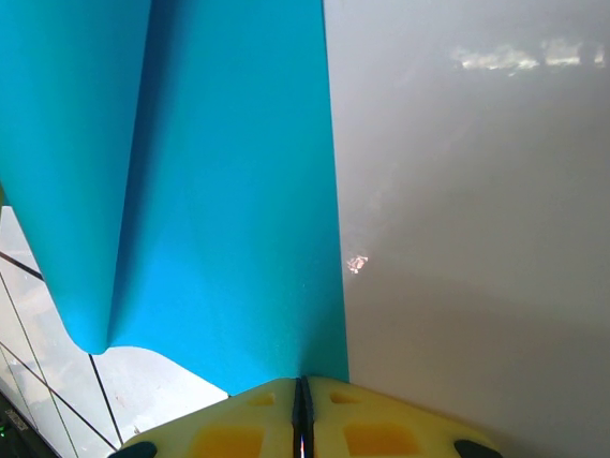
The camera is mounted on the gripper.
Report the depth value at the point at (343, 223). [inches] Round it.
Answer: 3 in
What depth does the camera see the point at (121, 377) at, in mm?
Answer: 169 mm
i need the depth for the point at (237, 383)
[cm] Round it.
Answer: 11 cm
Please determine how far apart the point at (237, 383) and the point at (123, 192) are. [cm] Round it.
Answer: 6 cm
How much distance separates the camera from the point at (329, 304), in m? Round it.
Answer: 0.08 m
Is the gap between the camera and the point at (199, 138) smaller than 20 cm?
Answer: Yes
